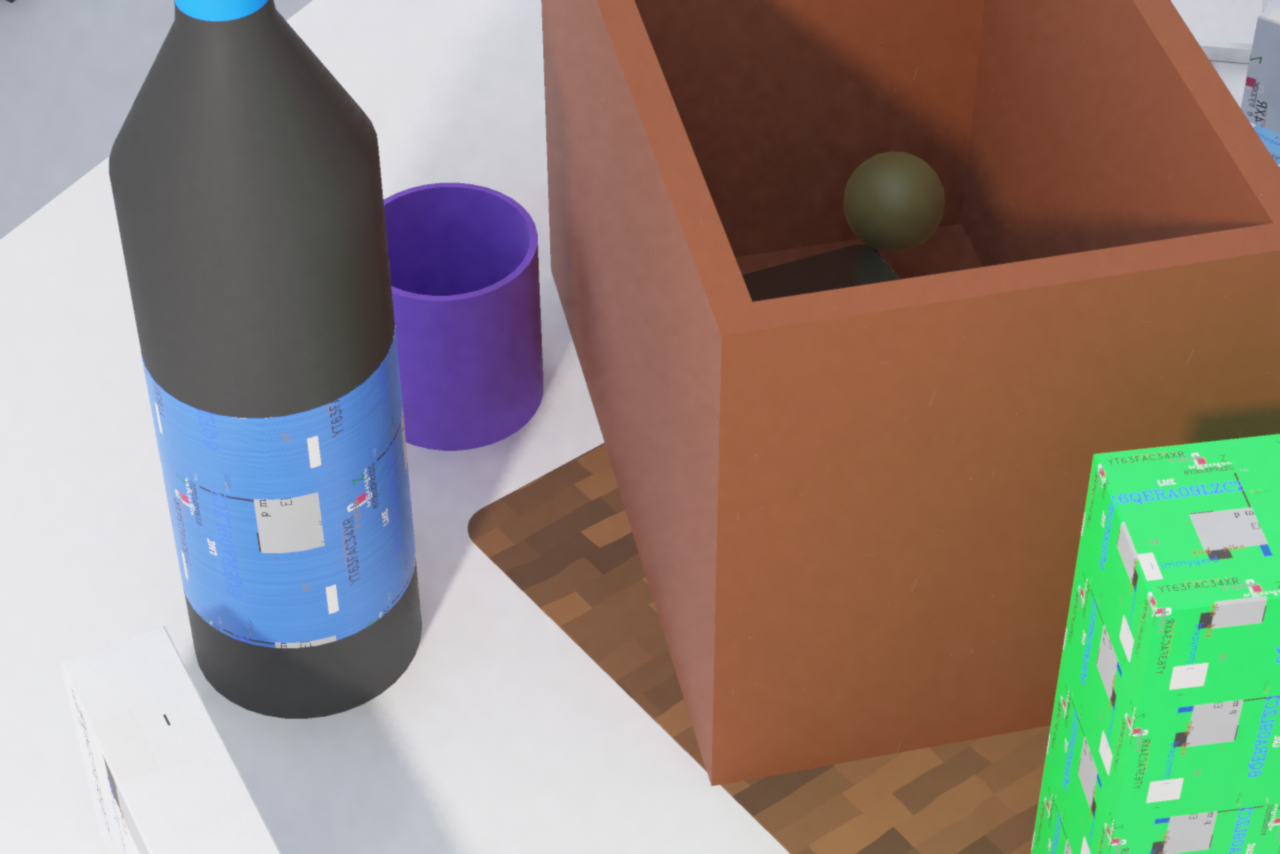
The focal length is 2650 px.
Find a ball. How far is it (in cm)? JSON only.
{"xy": [894, 202], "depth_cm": 110.6}
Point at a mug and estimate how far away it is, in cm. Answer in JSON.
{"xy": [471, 336], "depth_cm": 105.8}
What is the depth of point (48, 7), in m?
2.762
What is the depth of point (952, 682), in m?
0.959
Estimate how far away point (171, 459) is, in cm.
92.4
